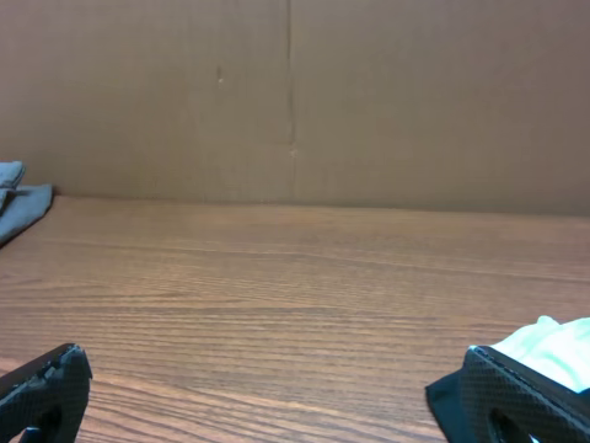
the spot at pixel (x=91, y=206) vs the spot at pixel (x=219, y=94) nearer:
the spot at pixel (x=219, y=94)
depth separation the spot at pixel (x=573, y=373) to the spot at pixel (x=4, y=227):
0.242 m
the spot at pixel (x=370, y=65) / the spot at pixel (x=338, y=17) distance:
0.073 m
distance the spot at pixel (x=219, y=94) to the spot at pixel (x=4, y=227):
0.366 m
